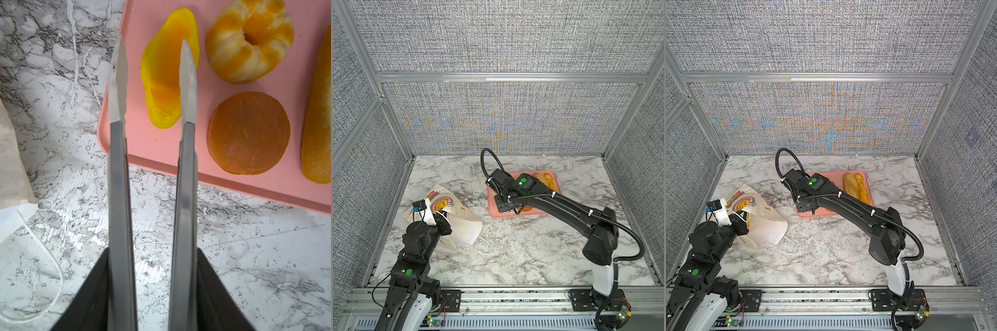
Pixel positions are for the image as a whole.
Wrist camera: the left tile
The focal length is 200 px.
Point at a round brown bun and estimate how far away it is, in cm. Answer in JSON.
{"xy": [247, 133], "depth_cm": 21.3}
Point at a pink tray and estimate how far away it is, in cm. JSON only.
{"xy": [278, 191], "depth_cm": 26.5}
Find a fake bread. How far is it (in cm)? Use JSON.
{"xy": [249, 36], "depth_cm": 22.9}
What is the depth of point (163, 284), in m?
0.261
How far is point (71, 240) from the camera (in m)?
0.254
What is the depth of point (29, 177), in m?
0.249
